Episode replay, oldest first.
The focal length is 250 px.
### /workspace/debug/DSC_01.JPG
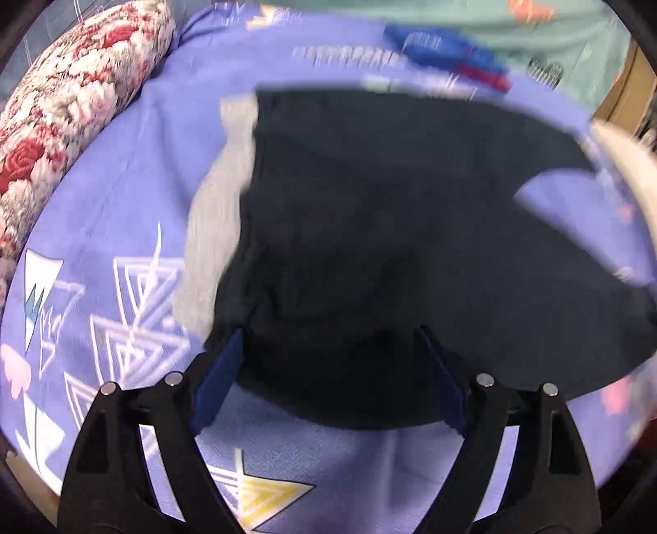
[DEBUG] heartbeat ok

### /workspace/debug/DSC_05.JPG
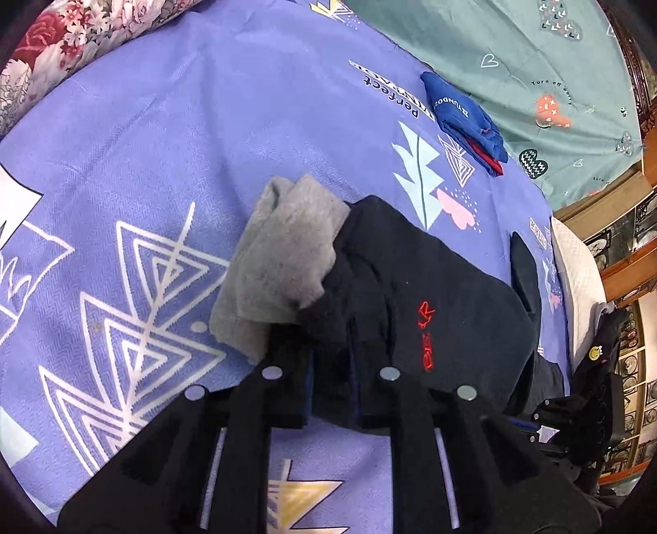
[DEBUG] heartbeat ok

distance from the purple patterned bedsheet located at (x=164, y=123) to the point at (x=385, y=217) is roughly 188 mm
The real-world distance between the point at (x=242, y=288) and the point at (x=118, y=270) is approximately 83 mm.
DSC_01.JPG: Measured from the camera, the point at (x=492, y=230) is 155 mm away.
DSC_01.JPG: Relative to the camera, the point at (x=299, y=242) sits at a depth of 139 mm.
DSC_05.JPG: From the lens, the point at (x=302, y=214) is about 122 mm away.
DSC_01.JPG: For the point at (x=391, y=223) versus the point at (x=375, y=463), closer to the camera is the point at (x=375, y=463).
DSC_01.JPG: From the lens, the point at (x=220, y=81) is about 250 mm away.
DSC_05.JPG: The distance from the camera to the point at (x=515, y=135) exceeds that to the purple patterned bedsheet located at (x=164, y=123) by 377 mm.
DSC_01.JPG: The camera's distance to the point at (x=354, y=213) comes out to 150 mm.
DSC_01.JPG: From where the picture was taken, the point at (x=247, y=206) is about 147 mm away.
